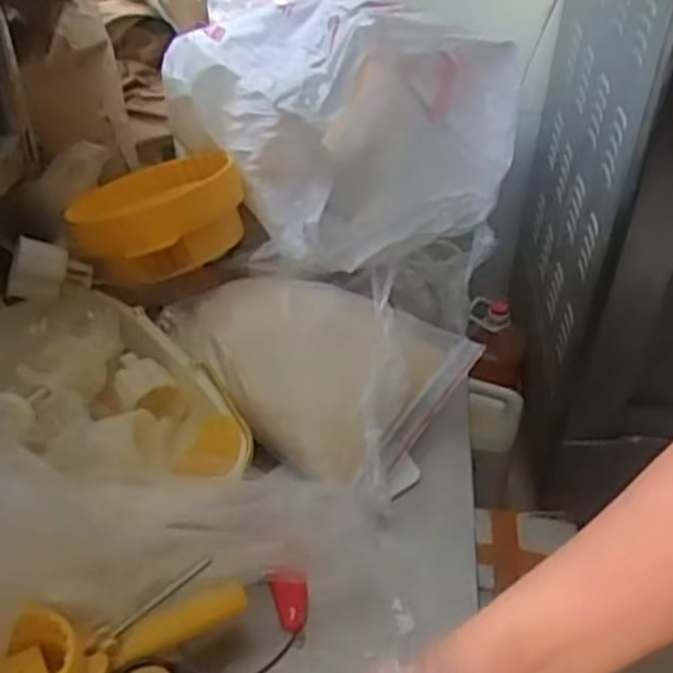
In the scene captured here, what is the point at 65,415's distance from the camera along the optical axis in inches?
29.30

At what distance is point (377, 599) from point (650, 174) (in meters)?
0.816

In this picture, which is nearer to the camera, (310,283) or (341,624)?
(341,624)

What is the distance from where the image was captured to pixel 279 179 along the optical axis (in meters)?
1.030

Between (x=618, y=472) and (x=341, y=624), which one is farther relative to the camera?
(x=618, y=472)

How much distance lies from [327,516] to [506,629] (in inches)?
11.19

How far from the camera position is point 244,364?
0.814 metres

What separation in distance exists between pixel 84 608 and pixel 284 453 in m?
0.266

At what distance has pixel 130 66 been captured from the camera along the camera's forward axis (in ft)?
4.623

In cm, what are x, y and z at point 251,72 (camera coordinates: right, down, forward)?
(-11.1, -35.0, 108.2)

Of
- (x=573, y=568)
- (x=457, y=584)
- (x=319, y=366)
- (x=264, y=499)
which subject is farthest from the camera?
(x=319, y=366)

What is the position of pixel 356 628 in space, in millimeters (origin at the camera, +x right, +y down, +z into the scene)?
(17, 244, 667)

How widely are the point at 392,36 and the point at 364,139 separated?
0.143 meters

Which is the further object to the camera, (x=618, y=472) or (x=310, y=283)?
(x=618, y=472)

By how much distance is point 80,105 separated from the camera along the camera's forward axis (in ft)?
3.358

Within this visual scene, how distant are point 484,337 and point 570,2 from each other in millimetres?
809

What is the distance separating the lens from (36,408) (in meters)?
0.744

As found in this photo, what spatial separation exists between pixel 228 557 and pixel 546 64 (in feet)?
4.602

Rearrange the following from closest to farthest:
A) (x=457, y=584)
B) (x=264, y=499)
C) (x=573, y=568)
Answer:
1. (x=573, y=568)
2. (x=264, y=499)
3. (x=457, y=584)

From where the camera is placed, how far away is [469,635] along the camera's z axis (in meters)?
0.399

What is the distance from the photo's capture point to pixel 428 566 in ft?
2.403

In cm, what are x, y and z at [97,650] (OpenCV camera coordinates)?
(-17.4, 22.9, 59.3)

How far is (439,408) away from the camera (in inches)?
34.14
